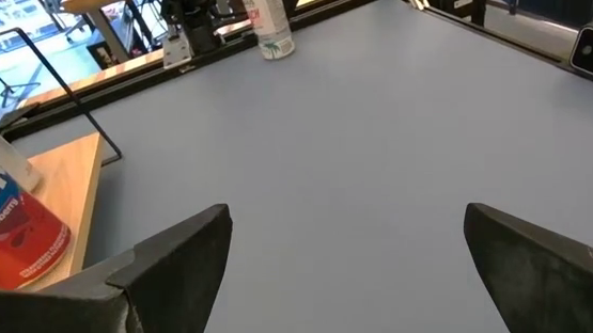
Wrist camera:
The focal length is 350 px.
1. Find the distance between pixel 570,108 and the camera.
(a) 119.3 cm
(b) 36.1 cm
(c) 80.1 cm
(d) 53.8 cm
b
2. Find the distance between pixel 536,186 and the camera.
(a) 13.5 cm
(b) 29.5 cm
b
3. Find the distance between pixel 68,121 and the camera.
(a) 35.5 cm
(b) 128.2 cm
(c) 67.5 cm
c
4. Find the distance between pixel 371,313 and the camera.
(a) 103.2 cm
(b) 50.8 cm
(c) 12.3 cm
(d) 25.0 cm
d
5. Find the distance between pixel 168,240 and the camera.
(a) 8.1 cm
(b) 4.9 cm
a
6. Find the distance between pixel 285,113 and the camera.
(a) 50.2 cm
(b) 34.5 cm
a
